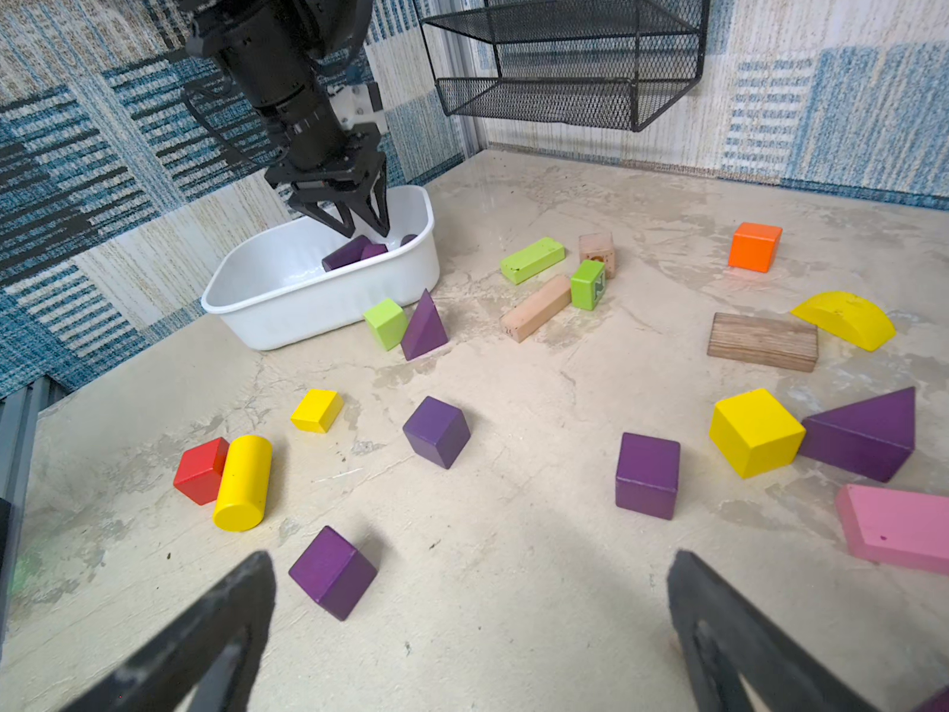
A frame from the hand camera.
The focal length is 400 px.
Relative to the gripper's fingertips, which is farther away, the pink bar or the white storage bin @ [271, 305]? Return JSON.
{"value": "white storage bin"}
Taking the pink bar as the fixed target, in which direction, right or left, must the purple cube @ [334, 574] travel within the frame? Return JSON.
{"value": "right"}
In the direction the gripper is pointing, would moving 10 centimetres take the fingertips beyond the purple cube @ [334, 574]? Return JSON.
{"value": true}
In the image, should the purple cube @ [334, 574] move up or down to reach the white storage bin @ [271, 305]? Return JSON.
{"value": "up"}
